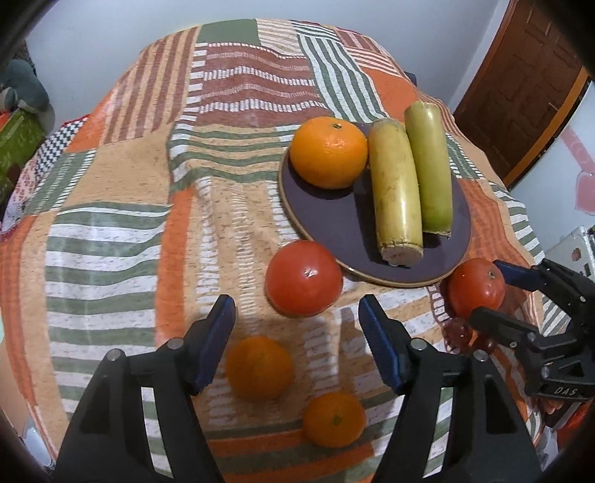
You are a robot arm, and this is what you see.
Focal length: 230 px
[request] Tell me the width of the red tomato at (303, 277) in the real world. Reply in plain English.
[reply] The real-world width of the red tomato at (303, 277) is close to 0.045m.
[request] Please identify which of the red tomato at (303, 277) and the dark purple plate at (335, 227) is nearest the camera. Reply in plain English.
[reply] Comparing how far the red tomato at (303, 277) and the dark purple plate at (335, 227) are from the camera, the nearer is the red tomato.
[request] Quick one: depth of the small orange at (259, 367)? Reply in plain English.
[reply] From the viewpoint of this photo, the small orange at (259, 367) is 0.101m away.
